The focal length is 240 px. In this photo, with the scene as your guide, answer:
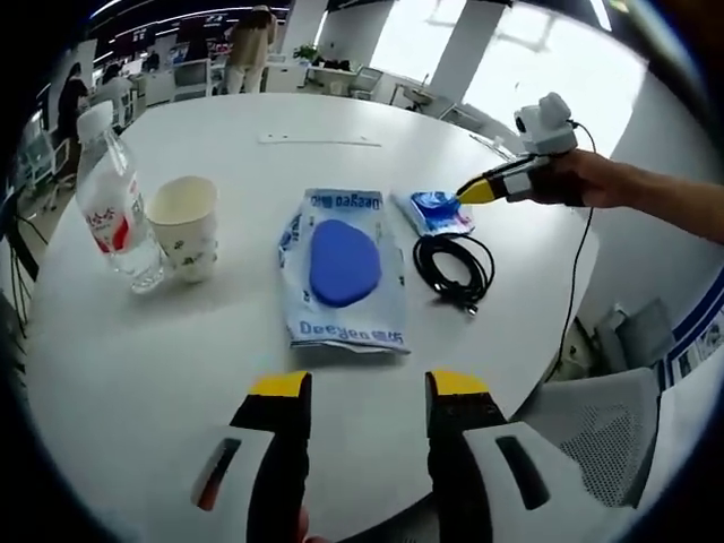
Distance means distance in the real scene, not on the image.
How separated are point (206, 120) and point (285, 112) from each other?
0.759ft

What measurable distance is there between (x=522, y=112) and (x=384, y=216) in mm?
230

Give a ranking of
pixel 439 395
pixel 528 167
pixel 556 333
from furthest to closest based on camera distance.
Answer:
pixel 556 333 > pixel 528 167 > pixel 439 395

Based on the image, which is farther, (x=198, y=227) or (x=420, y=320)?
(x=420, y=320)

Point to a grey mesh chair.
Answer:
(588, 419)

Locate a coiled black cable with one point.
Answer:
(453, 266)

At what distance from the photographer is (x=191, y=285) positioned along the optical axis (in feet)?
0.591

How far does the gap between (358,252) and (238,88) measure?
2776 millimetres

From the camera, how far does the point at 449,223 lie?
361mm

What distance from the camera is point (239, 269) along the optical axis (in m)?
0.209

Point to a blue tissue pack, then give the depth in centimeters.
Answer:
(436, 212), 34.9 centimeters

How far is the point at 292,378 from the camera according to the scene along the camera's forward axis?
0.317ft

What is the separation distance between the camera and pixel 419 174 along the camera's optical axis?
0.470 m

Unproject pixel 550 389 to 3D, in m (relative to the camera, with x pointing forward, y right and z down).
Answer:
(0.203, 0.223, 0.147)

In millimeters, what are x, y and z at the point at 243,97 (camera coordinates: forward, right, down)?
(613, -456, -628)

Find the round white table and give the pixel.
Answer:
[136,351]

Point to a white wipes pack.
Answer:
[337, 266]

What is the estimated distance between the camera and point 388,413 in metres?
0.167

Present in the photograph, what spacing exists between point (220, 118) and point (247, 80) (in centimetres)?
225.1

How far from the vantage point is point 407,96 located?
7.950 feet

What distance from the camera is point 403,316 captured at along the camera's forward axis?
23.1cm

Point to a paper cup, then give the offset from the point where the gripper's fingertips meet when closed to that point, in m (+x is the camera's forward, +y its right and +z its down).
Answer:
(181, 226), offset (0.006, -0.132, -0.081)

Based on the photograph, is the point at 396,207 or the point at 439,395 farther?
the point at 396,207
